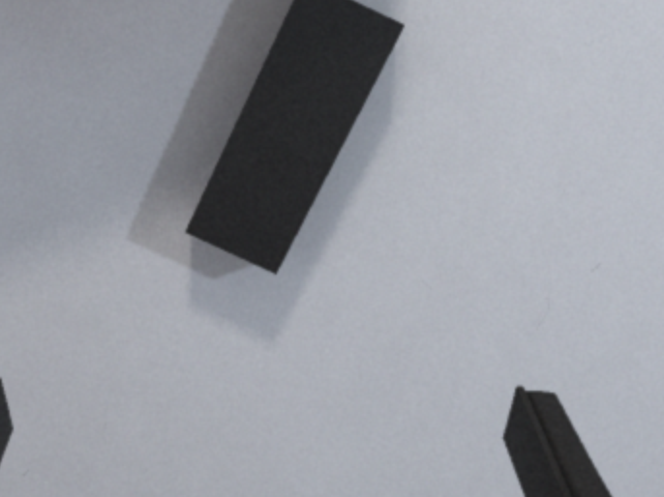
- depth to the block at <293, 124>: 26.4 cm.
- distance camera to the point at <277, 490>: 34.5 cm.
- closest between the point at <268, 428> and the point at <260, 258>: The point at <260, 258>.
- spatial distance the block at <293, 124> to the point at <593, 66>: 12.1 cm.
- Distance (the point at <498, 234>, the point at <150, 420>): 18.0 cm.
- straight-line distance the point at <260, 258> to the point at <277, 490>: 12.8 cm.
